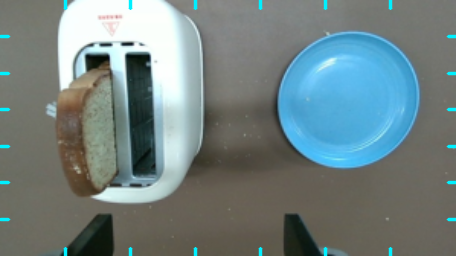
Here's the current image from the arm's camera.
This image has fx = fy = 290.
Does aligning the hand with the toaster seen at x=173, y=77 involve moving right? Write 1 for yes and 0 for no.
0
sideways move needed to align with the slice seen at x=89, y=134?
Left by 9.6 cm
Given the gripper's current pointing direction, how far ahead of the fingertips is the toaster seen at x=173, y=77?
About 13.3 cm
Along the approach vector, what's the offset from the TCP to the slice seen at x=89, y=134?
About 7.7 cm
